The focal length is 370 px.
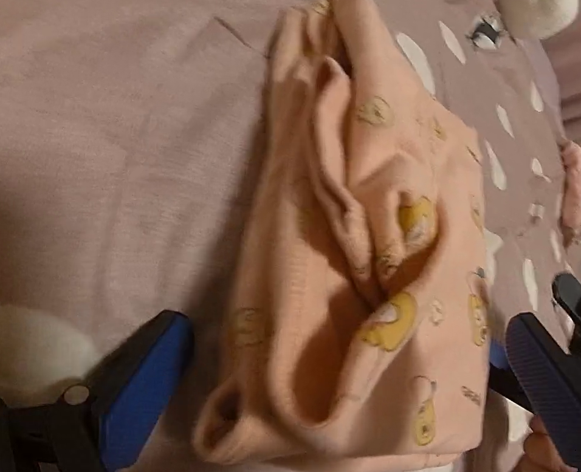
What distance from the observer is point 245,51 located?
13.7 centimetres

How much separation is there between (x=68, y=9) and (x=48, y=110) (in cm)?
3.5

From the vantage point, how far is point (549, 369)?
0.216 feet

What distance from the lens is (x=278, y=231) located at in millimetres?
97

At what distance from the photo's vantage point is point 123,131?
3.79 inches

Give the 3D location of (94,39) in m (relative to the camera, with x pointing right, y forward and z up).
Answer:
(-0.062, 0.090, 0.057)

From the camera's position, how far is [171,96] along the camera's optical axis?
11.0 cm

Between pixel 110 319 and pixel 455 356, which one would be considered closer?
pixel 110 319

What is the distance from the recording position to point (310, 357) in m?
0.085

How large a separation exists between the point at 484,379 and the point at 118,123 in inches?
7.50

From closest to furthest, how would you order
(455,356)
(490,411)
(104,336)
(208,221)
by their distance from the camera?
(104,336)
(208,221)
(455,356)
(490,411)

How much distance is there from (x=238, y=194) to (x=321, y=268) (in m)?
0.042

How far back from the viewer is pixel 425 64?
298 millimetres

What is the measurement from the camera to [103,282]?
0.086m

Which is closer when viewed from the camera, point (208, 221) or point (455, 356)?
point (208, 221)

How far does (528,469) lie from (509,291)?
6.95 inches

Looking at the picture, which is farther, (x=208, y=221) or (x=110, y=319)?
(x=208, y=221)

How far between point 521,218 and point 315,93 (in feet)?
1.375

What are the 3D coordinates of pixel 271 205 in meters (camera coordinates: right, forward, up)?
(-0.005, 0.105, 0.009)

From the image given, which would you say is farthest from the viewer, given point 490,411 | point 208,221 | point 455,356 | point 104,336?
point 490,411

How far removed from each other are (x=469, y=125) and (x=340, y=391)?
353 mm

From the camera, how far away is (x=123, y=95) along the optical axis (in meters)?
0.097

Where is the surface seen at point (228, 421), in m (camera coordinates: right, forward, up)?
(-0.017, 0.085, -0.046)
